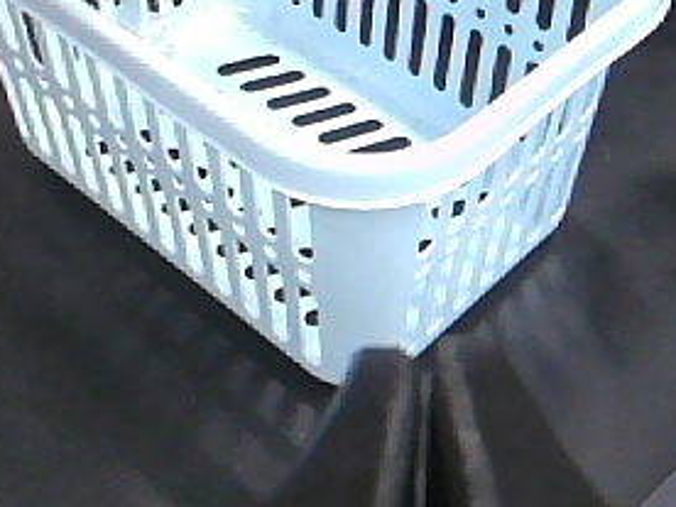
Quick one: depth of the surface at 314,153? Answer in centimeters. Maybe 36.4 centimetres.
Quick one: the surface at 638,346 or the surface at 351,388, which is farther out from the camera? The surface at 638,346 is the farther one.
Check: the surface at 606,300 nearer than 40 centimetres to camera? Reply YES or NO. NO
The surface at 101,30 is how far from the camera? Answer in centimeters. Looks like 40.1 centimetres.
